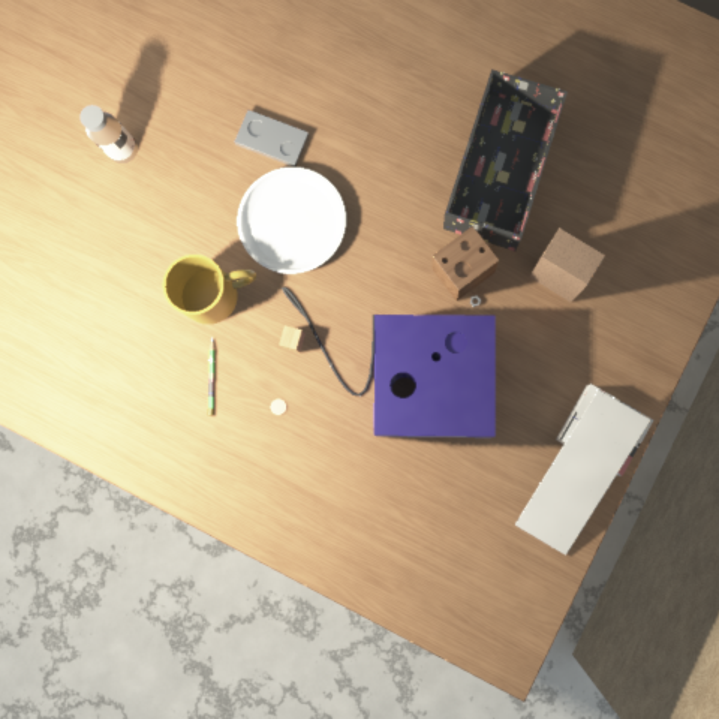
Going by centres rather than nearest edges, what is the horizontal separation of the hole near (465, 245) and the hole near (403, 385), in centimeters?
19.5 cm
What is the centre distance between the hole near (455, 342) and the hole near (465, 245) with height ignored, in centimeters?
12.5 cm
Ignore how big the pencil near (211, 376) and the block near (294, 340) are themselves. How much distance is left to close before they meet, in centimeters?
9.2 cm
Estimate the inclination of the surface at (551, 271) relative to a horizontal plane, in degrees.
89°
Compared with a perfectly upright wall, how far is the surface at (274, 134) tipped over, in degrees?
90°
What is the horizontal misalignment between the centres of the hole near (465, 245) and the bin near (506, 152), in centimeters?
13.5 cm
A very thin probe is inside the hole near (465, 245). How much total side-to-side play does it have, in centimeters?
1.4 cm
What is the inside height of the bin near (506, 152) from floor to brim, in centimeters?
6.8 cm
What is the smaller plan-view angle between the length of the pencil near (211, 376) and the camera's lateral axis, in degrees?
90°
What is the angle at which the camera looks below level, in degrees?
82°
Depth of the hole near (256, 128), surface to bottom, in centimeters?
0.4 cm
